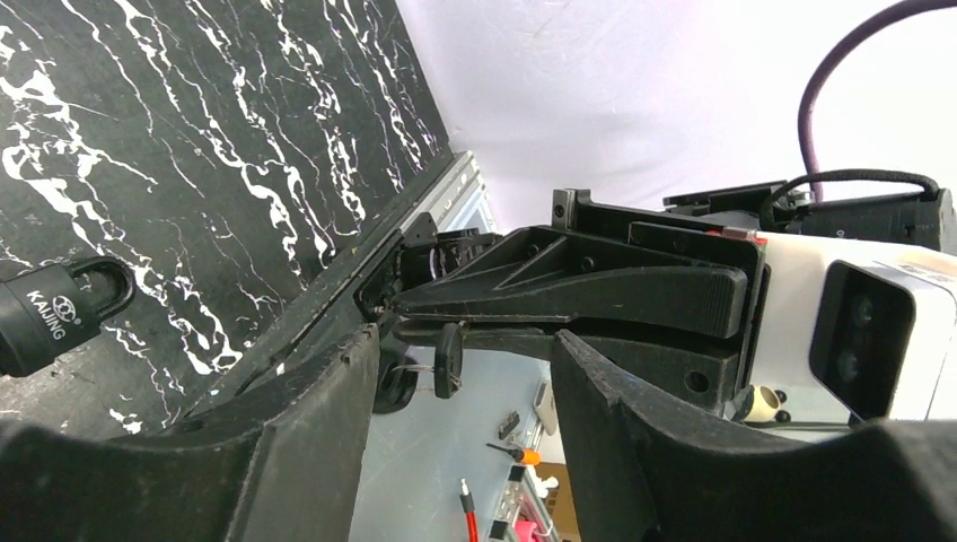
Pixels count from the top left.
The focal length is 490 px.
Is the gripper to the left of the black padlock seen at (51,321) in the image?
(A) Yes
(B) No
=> B
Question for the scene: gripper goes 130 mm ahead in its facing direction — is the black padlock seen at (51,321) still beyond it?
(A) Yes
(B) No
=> B
